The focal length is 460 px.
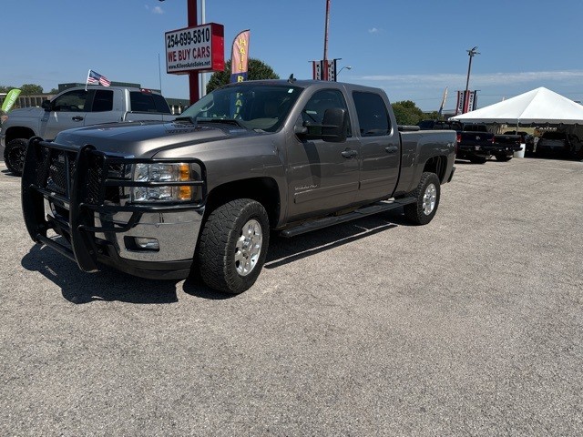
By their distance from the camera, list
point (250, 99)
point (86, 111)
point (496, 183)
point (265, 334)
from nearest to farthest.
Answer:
1. point (265, 334)
2. point (250, 99)
3. point (86, 111)
4. point (496, 183)

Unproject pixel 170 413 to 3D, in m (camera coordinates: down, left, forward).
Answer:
(1.02, 0.63, 2.40)

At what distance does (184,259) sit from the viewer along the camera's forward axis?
3.45 metres

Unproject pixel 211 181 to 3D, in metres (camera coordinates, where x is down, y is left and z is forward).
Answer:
(-0.28, 0.61, 3.50)

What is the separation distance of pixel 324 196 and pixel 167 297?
1.89 m

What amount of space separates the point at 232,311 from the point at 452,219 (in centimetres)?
508

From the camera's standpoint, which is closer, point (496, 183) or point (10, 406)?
point (10, 406)

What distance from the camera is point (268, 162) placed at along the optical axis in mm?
3963

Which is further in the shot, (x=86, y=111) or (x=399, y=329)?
(x=86, y=111)

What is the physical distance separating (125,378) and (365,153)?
3.56 meters

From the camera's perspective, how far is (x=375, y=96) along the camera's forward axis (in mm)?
5879

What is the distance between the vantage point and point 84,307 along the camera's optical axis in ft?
11.7

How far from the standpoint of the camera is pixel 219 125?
171 inches

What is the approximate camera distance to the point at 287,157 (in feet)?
13.7

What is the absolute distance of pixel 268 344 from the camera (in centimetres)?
316

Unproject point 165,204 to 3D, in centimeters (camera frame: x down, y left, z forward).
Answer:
(-10, 90, 328)

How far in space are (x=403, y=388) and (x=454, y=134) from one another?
571 cm

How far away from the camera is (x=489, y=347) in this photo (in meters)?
3.27

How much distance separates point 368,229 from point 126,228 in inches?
161

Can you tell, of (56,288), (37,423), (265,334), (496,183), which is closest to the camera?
(37,423)

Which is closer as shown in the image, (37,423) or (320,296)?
(37,423)

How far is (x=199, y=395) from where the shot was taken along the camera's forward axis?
8.43 feet

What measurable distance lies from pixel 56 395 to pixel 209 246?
1.49 metres
